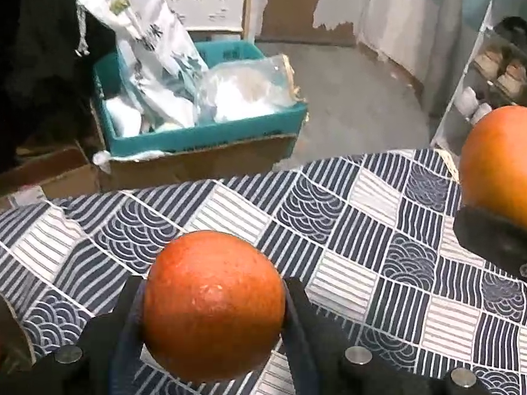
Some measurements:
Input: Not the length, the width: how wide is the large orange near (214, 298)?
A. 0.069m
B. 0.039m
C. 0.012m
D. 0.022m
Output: B
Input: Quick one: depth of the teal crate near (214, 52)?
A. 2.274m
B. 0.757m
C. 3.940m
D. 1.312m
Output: B
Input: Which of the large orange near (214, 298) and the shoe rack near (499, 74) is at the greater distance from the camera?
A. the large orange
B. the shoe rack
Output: B
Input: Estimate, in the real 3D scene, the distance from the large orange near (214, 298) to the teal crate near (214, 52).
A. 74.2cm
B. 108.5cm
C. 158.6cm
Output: A
